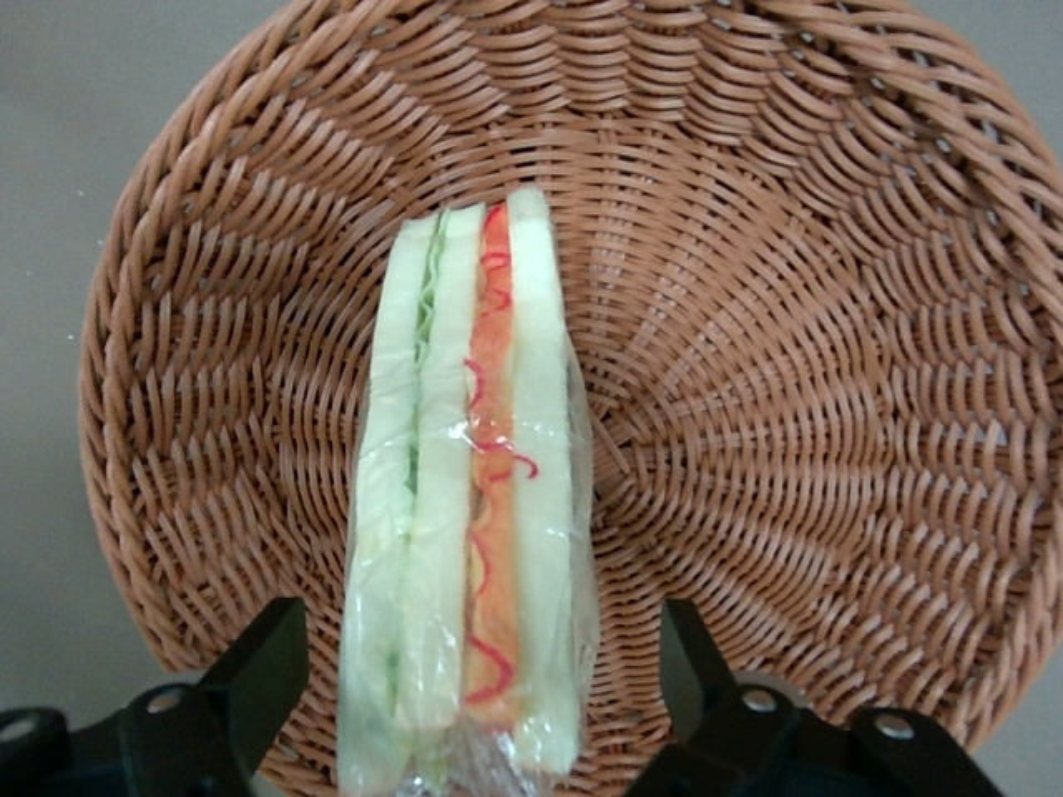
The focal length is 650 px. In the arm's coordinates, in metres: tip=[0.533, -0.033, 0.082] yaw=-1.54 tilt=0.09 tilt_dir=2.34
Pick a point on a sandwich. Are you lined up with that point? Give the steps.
Sandwich: at (472, 532)
Spot straight below the gripper: (488, 613)
Offset right in the picture ≈ 0.000 m
Offset up in the picture ≈ 0.031 m
Picture right, in the arm's axes = (cos(yaw), sin(yaw)) = (cos(-1.54), sin(-1.54)) = (0.031, -1.000)
Picture up, in the arm's axes = (-sin(yaw), cos(yaw)) = (1.000, 0.031)
Move = offset right × picture right + offset up × picture up = 0.000 × (0.031, -1.000) + 0.031 × (1.000, 0.031) = (0.031, 0.001) m
New position = tip + move = (0.533, -0.033) + (0.031, 0.001) = (0.564, -0.032) m
Length of the move = √(0.031² + 0.001²) = 0.031 m
Lined up (within 0.02 m)? 0.031 ≥ 0.02, so no
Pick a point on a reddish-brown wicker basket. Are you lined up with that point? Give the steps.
Reddish-brown wicker basket: at (798, 334)
Spot straight below the gripper: (488, 613)
Offset right in the picture ≈ 0.094 m
Offset up in the picture ≈ 0.062 m
Picture right, in the arm's axes = (cos(yaw), sin(yaw)) = (cos(-1.54), sin(-1.54)) = (0.031, -1.000)
Picture up, in the arm's axes = (-sin(yaw), cos(yaw)) = (1.000, 0.031)
Move = offset right × picture right + offset up × picture up = 0.094 × (0.031, -1.000) + 0.062 × (1.000, 0.031) = (0.065, -0.092) m
New position = tip + move = (0.533, -0.033) + (0.065, -0.092) = (0.598, -0.125) m
Length of the move = √(0.065² + (-0.092)²) = 0.113 m
Lined up (within 0.02 m)? 0.113 ≥ 0.02, so no
